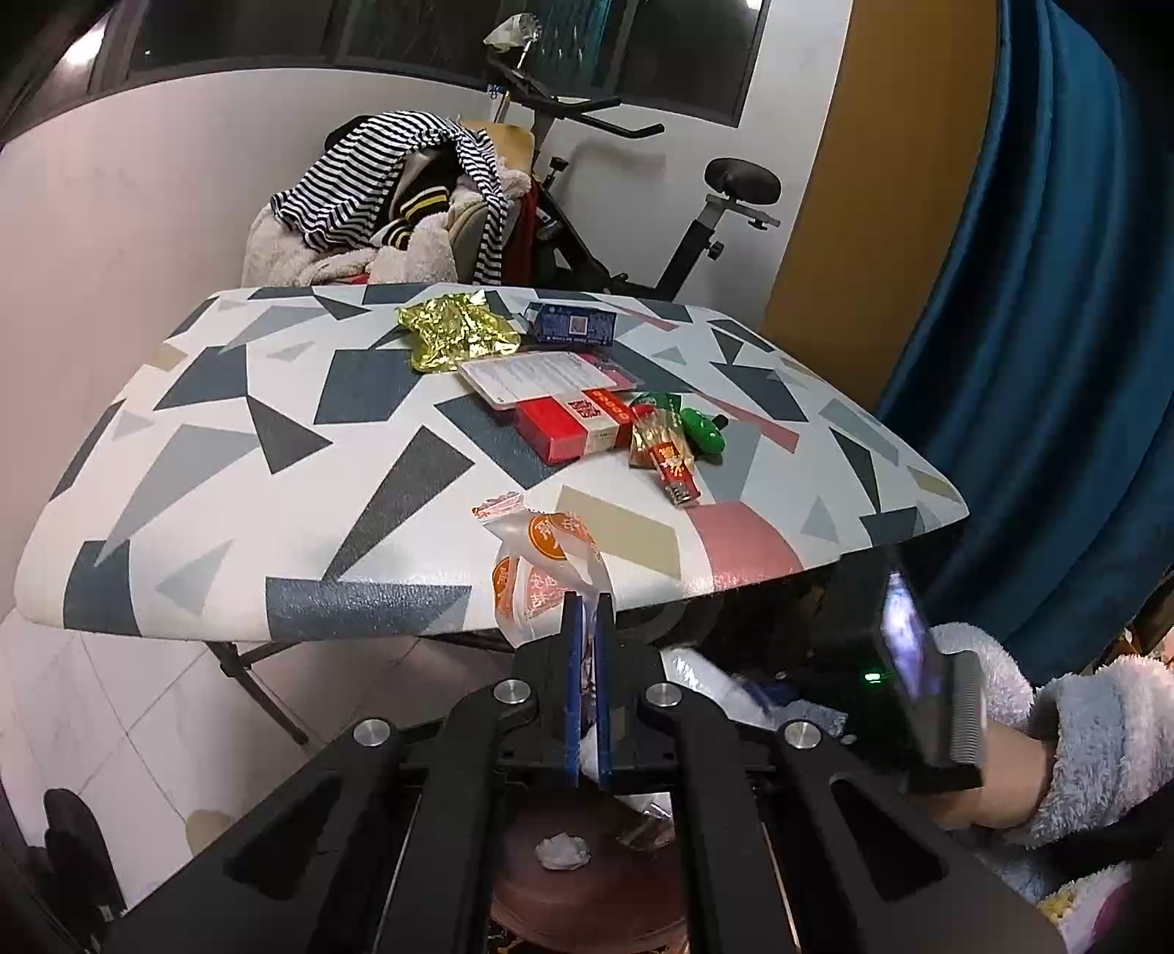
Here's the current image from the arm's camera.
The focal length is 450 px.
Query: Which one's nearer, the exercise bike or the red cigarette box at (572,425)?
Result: The red cigarette box
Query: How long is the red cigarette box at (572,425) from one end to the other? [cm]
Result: 8.9 cm
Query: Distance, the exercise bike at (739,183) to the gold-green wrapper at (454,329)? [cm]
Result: 88.3 cm
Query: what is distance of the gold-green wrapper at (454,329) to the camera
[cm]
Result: 43.7 cm
